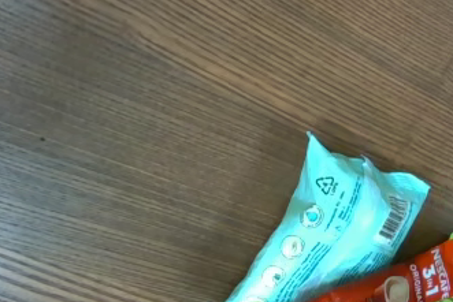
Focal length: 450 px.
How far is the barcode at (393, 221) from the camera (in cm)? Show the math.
Physical size ≈ 2.4 cm
Edges: (388, 241), (400, 199)
Apparent size = √((400 − 388)² + (241 − 199)²) = 44 px
Depth = focal length × physical size / apparent size = 450 × 2.4 / 44 = 24.5 cm
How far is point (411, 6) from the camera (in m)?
0.236
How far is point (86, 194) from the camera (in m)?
0.226
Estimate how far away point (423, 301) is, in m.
0.252
